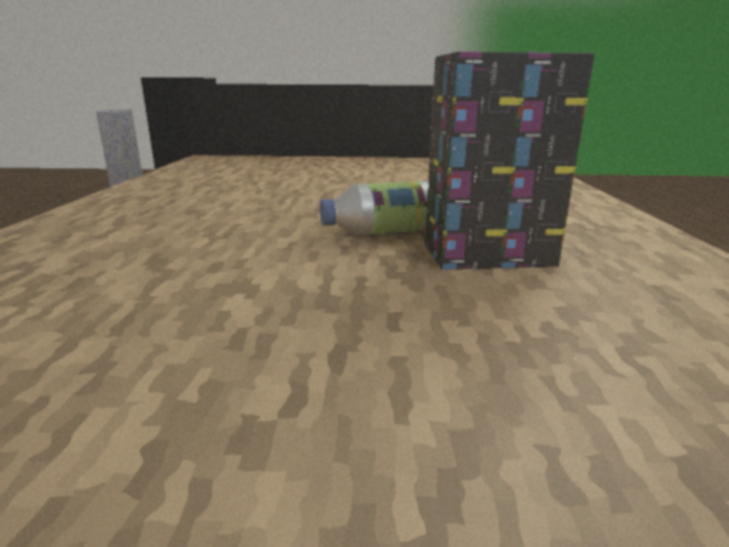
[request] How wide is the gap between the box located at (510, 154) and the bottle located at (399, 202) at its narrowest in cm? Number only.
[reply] 2.2
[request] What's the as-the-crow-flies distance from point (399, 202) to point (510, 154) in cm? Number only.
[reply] 14.5
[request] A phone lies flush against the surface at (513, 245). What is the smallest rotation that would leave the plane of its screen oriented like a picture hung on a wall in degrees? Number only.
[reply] 0
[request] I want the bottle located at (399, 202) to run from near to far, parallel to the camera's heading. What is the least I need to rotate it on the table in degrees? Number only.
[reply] 74
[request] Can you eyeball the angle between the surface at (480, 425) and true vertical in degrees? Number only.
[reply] 90
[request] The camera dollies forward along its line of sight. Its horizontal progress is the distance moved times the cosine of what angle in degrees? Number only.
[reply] 22
